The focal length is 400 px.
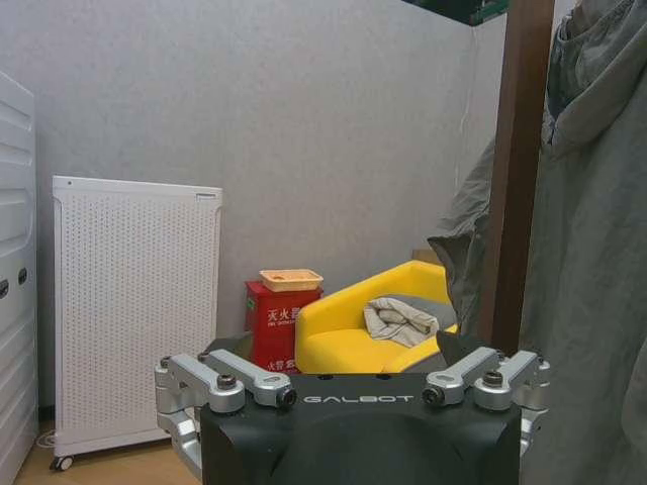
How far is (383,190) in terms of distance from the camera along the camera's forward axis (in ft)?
6.794

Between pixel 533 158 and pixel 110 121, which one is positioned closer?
pixel 533 158

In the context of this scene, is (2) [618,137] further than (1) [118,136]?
No

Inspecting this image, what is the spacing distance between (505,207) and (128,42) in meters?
1.596

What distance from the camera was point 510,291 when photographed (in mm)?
350

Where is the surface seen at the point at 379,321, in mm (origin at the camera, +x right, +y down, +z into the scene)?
(212, 284, 1554)

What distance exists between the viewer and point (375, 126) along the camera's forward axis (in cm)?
200.9

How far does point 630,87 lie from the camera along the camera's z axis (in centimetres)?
29.6

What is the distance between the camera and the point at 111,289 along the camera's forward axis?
120.0 cm

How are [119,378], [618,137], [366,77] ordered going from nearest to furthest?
1. [618,137]
2. [119,378]
3. [366,77]

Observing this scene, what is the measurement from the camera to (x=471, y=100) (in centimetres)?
223.1

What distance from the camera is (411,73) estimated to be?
2.061m

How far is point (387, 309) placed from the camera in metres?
1.560

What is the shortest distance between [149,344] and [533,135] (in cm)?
126.3

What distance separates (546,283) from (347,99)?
1728 millimetres

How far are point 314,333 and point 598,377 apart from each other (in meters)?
1.284

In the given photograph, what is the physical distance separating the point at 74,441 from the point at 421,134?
1986mm

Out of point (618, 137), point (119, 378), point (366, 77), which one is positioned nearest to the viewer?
point (618, 137)

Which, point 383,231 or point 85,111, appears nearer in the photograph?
point 85,111

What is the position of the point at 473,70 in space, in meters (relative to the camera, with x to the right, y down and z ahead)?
(0.833, -1.003, 2.225)

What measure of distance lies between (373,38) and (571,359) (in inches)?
76.96

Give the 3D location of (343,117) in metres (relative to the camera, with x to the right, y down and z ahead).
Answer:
(0.087, -0.631, 1.918)

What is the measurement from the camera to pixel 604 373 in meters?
0.311
